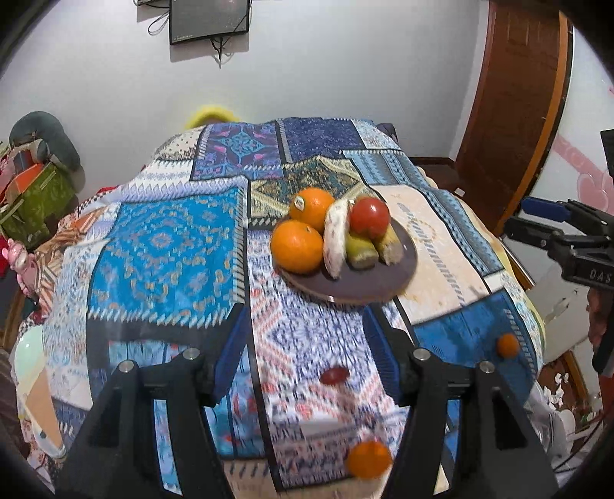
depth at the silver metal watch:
can't see any silver metal watch
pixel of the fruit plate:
407,269
